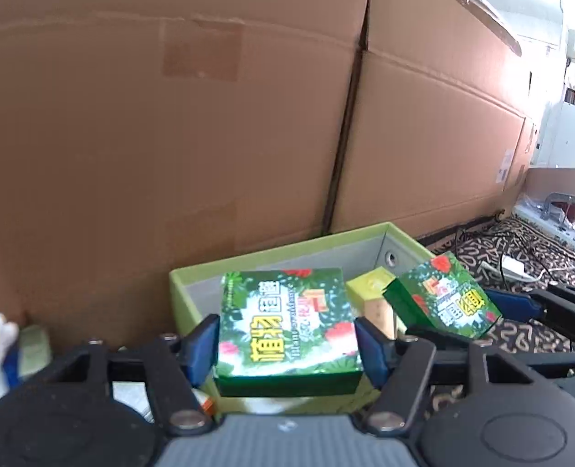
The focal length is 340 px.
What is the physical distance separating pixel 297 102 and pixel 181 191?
0.441 feet

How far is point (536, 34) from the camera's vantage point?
1654mm

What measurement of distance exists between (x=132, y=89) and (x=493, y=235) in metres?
0.785

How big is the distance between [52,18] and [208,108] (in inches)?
5.62

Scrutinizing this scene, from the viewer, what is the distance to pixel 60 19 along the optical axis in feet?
0.483

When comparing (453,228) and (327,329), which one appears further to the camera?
(453,228)

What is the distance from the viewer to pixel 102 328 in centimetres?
27.5

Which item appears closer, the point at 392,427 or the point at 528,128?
the point at 392,427

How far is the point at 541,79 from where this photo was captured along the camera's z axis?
73.0 cm

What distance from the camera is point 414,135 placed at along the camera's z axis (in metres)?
0.432

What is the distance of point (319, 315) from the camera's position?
0.464ft

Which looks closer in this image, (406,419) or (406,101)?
(406,419)

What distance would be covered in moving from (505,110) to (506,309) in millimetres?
635

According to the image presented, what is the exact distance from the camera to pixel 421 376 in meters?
0.076

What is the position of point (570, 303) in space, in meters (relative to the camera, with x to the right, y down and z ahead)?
(0.180, 0.043, 0.156)

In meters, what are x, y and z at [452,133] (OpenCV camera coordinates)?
(0.271, -0.165, 0.495)

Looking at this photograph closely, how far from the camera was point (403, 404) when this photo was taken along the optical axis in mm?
65

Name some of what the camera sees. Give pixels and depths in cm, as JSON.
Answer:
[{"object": "yellow packet", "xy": [372, 285], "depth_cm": 39.6}, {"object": "white adapter", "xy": [511, 266], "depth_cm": 53.7}, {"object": "light green bin", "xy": [285, 254], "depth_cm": 35.5}]
